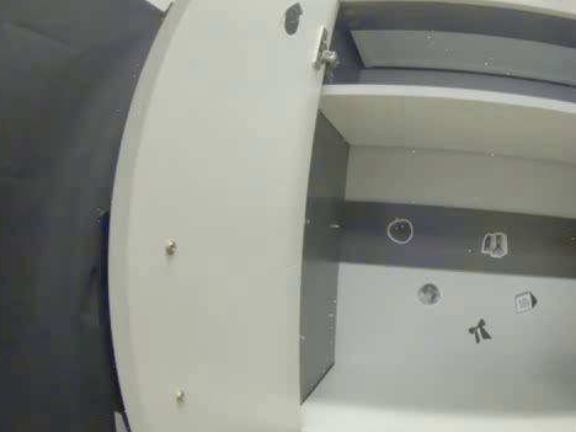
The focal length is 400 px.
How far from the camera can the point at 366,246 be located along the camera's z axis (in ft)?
2.27

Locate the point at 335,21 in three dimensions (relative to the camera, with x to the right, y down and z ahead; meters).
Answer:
(0.043, -0.312, 0.493)

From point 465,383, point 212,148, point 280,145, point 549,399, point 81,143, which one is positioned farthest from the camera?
point 81,143

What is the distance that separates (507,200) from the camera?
61.2cm

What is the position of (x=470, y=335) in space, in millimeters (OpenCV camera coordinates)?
(322, 243, 618)

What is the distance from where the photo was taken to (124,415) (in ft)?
2.88

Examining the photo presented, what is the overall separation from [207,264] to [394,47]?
53.7cm

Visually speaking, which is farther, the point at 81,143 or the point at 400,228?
the point at 81,143

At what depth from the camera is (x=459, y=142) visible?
591mm

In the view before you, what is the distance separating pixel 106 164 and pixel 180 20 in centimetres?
90.2

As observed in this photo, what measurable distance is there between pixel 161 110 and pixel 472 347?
2.180ft

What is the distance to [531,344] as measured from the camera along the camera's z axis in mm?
577

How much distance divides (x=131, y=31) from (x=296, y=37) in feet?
3.19

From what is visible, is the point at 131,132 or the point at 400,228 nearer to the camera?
the point at 131,132

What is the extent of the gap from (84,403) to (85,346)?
0.516 ft

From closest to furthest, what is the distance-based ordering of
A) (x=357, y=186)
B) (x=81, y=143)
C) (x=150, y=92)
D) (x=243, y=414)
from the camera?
1. (x=150, y=92)
2. (x=243, y=414)
3. (x=357, y=186)
4. (x=81, y=143)

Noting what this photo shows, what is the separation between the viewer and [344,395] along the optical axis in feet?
1.77

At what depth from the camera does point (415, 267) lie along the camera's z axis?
26.02 inches

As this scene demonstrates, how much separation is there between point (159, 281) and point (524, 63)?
2.149 ft

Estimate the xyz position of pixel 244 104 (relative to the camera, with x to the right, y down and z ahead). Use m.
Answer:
(-0.037, -0.096, 0.290)

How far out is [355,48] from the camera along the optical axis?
602 mm

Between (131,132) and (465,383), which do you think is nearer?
(131,132)

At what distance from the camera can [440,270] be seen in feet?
2.12
